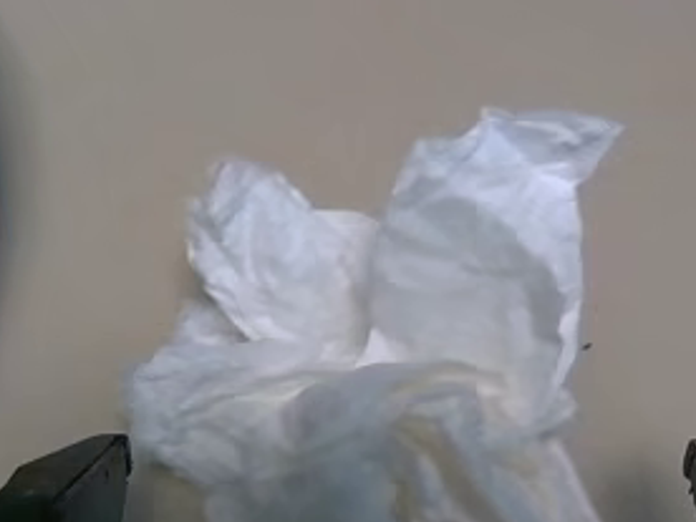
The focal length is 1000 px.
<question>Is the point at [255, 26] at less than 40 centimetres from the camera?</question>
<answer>yes</answer>
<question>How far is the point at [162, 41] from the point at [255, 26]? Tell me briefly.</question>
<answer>About 1.8 centimetres, straight-line.</answer>
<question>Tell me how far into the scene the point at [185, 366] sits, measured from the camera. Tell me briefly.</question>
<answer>About 13.2 centimetres from the camera.</answer>
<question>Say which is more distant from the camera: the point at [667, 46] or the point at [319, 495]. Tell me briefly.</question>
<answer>the point at [667, 46]</answer>
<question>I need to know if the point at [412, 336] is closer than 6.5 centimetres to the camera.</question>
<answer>no</answer>
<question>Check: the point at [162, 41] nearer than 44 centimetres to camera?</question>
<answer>yes</answer>
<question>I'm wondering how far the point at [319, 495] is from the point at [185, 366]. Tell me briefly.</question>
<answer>Approximately 2.7 centimetres.</answer>
